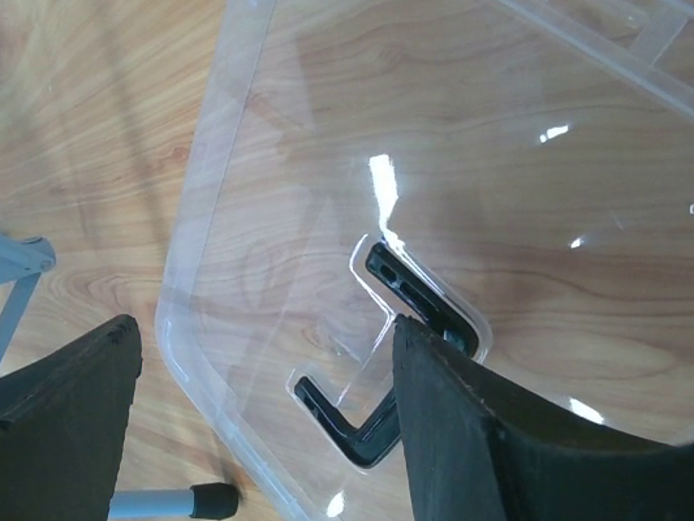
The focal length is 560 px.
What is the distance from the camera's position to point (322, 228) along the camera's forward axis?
0.20 m

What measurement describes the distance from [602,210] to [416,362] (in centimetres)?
6.3

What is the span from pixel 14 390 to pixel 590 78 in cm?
13.7

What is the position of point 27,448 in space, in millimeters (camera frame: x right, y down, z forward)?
(-49, 29, 80)

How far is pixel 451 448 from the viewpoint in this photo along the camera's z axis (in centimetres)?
9.4

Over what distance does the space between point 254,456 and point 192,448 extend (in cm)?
6.7

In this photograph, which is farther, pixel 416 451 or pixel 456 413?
pixel 416 451

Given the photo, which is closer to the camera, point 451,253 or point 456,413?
point 456,413

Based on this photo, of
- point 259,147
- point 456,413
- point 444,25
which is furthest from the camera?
point 259,147

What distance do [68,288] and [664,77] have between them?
14.95 inches

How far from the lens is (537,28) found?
13.9cm

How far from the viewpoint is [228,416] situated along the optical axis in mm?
292

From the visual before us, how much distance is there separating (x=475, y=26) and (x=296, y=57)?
0.06 metres

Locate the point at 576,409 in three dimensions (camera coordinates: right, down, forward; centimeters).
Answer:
(6.4, 4.2, 16.4)

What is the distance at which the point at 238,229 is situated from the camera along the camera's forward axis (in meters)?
0.24

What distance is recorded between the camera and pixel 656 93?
0.421ft

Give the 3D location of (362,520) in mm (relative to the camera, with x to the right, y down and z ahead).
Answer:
(6, 113, 245)

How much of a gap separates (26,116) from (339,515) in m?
0.31

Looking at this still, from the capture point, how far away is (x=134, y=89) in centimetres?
25.4

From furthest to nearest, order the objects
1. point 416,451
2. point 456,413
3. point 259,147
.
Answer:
1. point 259,147
2. point 416,451
3. point 456,413

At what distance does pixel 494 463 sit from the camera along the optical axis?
7.5 cm

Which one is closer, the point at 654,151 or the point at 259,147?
the point at 654,151

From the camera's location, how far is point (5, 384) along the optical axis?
9.0 cm
